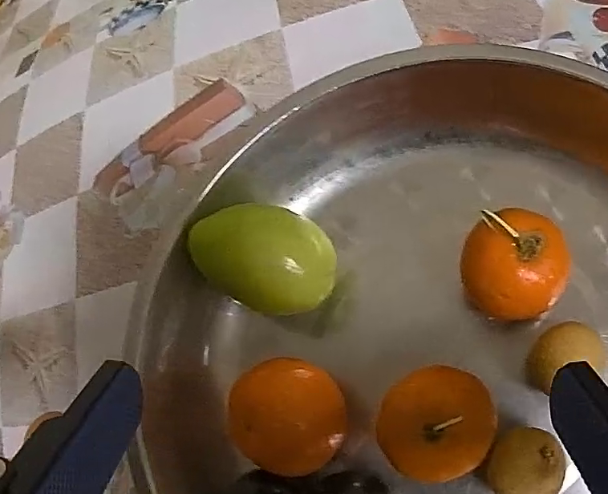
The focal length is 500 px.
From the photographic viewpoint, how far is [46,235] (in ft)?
0.84

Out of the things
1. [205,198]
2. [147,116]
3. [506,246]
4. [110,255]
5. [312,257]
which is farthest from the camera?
[147,116]

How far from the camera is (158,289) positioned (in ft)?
0.59

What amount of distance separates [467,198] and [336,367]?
0.269 feet

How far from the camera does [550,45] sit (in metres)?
0.20

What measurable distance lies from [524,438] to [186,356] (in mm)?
124

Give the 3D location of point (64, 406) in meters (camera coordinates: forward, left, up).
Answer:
(0.215, 0.119, -0.079)

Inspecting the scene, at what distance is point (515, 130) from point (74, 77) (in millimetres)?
283

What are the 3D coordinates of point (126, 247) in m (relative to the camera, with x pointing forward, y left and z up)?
(0.233, 0.088, -0.001)

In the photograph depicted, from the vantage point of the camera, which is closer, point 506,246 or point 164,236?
point 506,246

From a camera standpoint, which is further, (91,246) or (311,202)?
(91,246)

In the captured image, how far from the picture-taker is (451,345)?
0.17m

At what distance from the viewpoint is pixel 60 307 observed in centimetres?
23.6

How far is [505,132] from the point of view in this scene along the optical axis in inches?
7.10

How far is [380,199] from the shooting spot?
0.20m

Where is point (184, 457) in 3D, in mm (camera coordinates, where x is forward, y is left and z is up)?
(167, 45, -78)

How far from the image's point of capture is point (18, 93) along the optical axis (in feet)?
1.06

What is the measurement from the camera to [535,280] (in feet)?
0.45

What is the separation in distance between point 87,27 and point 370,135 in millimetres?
262

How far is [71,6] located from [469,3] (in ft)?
1.07

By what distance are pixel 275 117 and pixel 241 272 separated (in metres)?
0.06

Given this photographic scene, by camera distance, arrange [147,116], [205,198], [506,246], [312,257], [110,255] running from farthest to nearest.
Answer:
[147,116], [110,255], [205,198], [312,257], [506,246]

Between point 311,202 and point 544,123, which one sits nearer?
point 544,123
